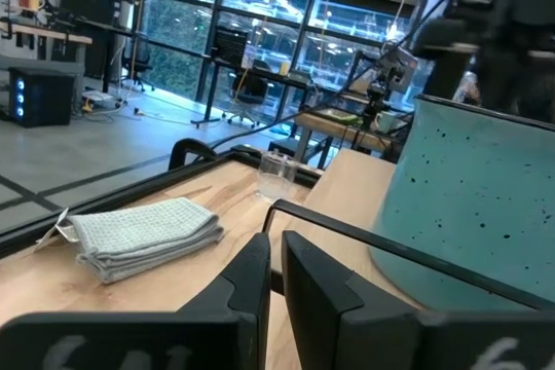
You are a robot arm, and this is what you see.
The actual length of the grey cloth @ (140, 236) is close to 17.8 cm.
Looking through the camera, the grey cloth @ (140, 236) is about 38.6 cm away.
